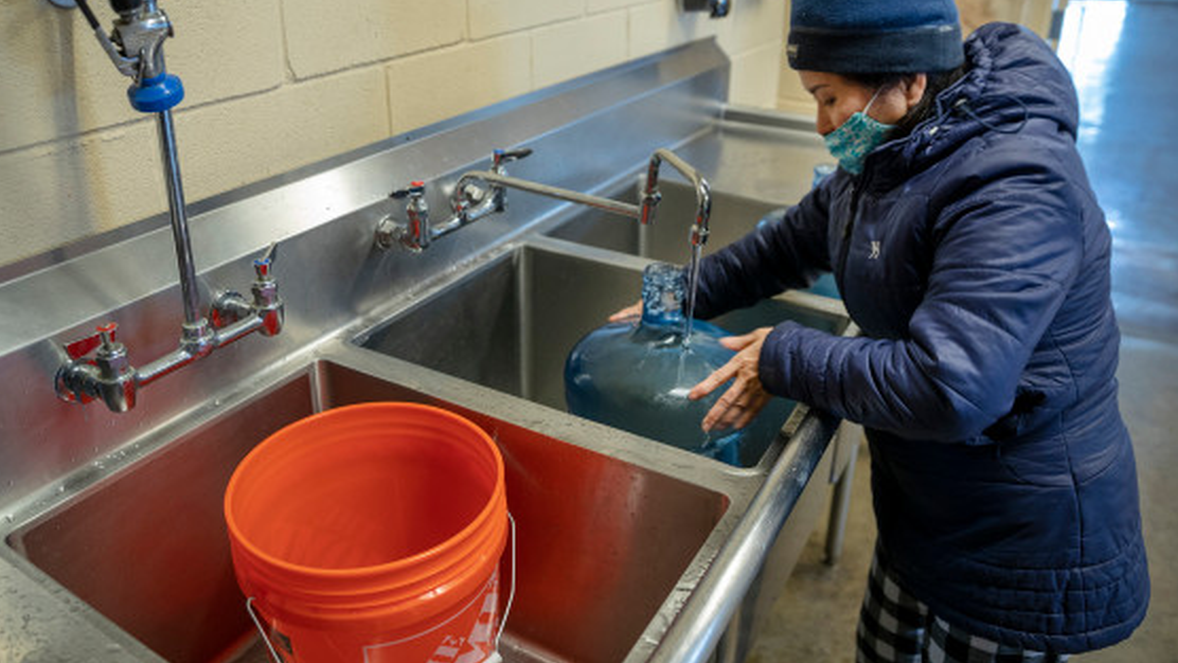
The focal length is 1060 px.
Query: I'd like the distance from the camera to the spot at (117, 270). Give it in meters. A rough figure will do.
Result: About 1.37 m from the camera.
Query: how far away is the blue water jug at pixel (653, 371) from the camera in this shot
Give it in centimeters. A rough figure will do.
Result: 156 cm.
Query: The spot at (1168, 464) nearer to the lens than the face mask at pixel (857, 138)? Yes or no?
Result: No
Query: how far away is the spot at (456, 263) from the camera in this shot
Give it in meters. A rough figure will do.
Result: Around 1.89 m.
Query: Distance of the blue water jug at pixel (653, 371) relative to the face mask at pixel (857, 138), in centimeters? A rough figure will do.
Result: Approximately 44 cm.
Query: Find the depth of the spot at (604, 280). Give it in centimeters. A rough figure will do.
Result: Maybe 190 cm.
